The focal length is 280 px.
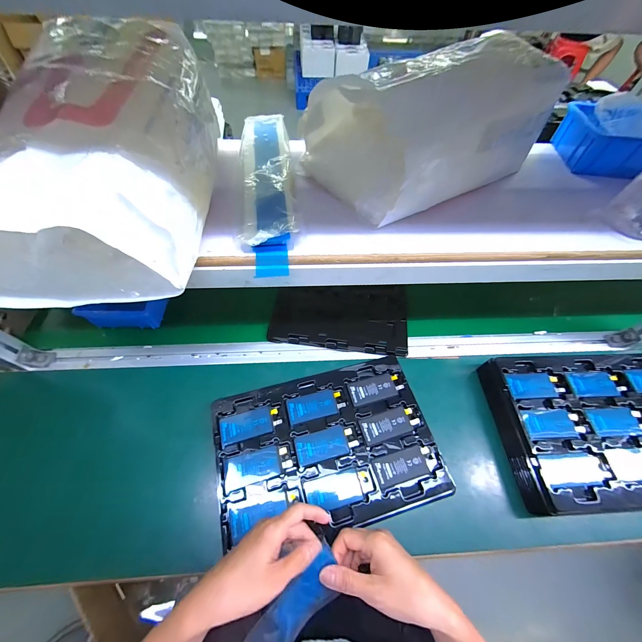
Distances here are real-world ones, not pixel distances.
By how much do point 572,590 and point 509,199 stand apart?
1.434 metres

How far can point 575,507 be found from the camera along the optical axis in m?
0.378

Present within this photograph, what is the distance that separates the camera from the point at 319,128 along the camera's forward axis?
0.444 meters

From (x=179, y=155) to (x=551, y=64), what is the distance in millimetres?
498

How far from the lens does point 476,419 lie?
19.51 inches

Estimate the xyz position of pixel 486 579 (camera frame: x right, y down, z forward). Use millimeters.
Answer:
(677, 1060, 1151)

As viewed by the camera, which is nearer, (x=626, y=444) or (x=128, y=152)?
(x=128, y=152)

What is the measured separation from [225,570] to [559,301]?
2.436 ft

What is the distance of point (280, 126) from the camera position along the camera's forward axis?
0.506 meters

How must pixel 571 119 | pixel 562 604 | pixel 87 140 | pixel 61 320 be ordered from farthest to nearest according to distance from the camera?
pixel 562 604
pixel 61 320
pixel 571 119
pixel 87 140

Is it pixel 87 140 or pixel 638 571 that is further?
pixel 638 571

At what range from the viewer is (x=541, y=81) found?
1.233 feet

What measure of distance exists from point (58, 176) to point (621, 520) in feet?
2.606

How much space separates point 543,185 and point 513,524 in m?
0.532

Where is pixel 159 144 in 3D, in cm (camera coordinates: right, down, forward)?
(-16.2, -17.7, 28.1)

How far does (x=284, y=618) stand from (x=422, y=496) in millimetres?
225

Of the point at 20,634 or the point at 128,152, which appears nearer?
the point at 128,152

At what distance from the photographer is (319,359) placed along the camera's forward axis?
541 mm

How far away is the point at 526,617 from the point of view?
1.069 meters

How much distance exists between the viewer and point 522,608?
3.549 feet

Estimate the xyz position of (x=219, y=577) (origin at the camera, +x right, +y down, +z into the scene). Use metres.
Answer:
(-0.097, 0.244, 0.268)

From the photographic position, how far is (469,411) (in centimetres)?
50.3

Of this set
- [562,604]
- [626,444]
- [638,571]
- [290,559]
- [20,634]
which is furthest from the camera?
[562,604]
